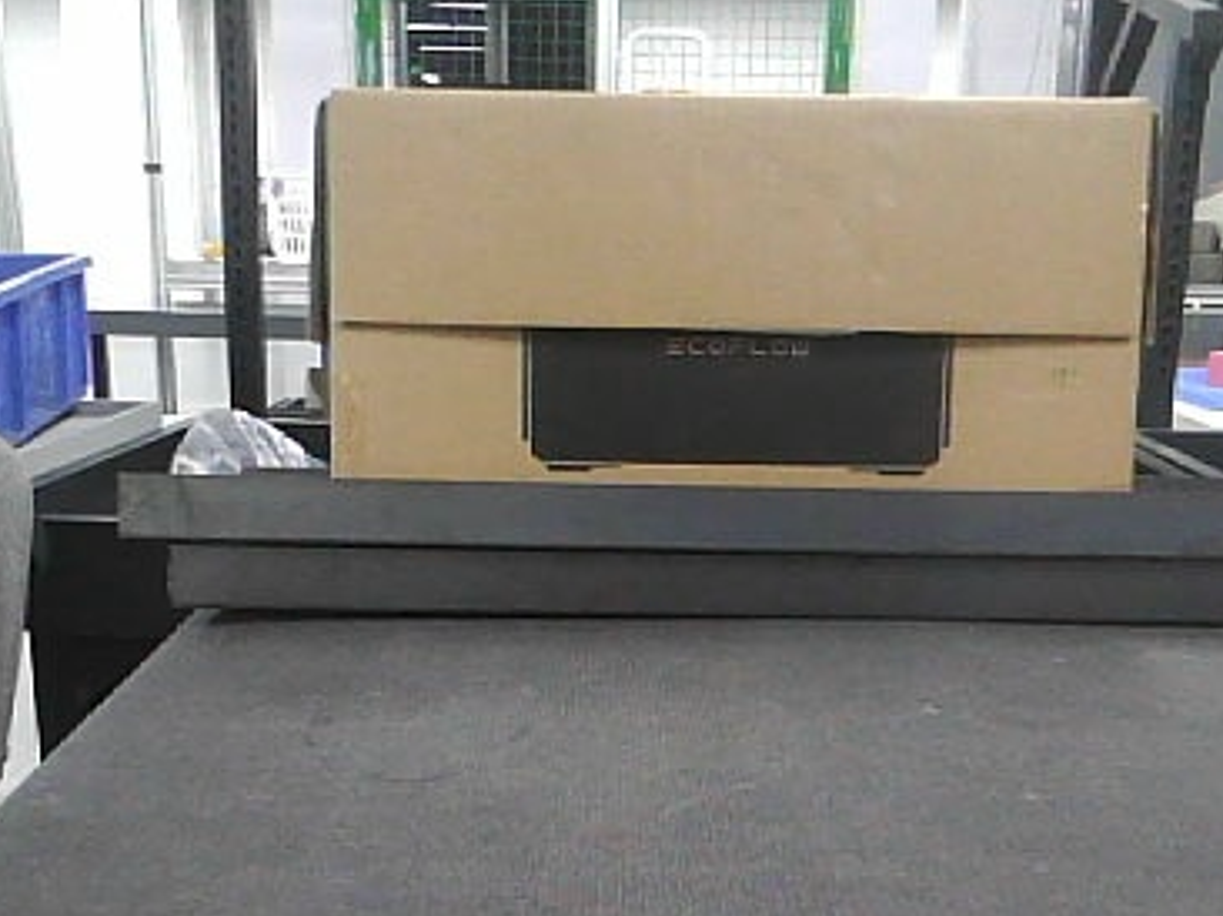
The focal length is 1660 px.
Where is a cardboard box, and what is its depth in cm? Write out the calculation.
Location: (596, 289)
Opposite edges: (333, 285), (1141, 296)
Span in the image = √((1141 − 333)² + (296 − 285)²) = 808 px
Physical span ≈ 45.7 cm
Depth = focal length × physical span ÷ span in the image = 1660 × 45.7 ÷ 808 = 93.9 cm
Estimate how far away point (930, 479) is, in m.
0.976
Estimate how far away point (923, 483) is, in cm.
97.5
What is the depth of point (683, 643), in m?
0.893
